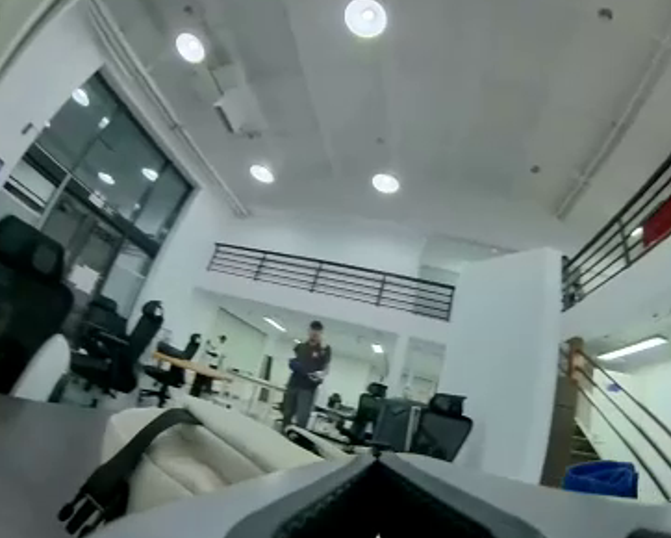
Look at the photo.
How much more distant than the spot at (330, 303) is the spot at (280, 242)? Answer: 1.11m
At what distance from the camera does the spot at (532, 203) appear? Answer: 5.56m
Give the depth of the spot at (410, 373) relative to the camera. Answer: 6.07m
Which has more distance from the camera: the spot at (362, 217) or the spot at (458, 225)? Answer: the spot at (362, 217)
